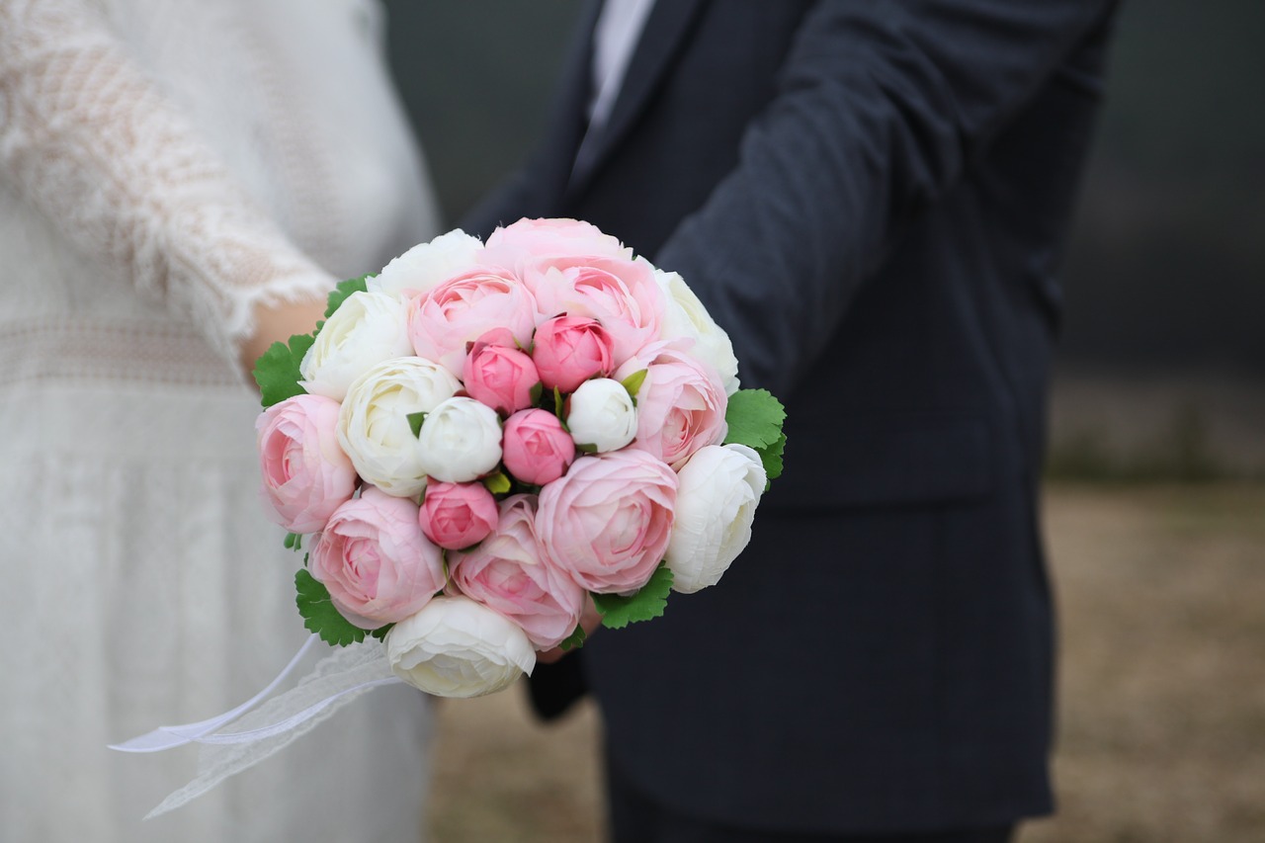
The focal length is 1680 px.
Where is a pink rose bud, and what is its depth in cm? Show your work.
Position in the image: (549, 242)
Opposite edges: (487, 243), (632, 249)
Apparent size = √((632 − 487)² + (249 − 243)²) = 145 px
Physical size ≈ 6.2 cm
Depth = focal length × physical size / apparent size = 1680 × 6.2 / 145 = 71.8 cm
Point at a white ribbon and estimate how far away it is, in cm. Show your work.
Position in the image: (270, 716)
Opposite edges: (145, 818), (383, 656)
Apparent size = √((383 − 145)² + (818 − 656)²) = 288 px
Physical size ≈ 12.5 cm
Depth = focal length × physical size / apparent size = 1680 × 12.5 / 288 = 72.9 cm
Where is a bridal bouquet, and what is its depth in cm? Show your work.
Position in the image: (510, 452)
Opposite edges: (271, 517), (768, 395)
Apparent size = √((768 − 271)² + (517 − 395)²) = 512 px
Physical size ≈ 20.6 cm
Depth = focal length × physical size / apparent size = 1680 × 20.6 / 512 = 67.6 cm
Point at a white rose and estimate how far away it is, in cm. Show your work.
Position in the image: (459, 649)
Opposite edges: (386, 643), (536, 654)
Apparent size = √((536 − 386)² + (654 − 643)²) = 150 px
Physical size ≈ 6.0 cm
Depth = focal length × physical size / apparent size = 1680 × 6.0 / 150 = 67.2 cm
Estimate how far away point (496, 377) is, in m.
0.664
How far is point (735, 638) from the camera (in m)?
1.120
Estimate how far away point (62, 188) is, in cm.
90.7
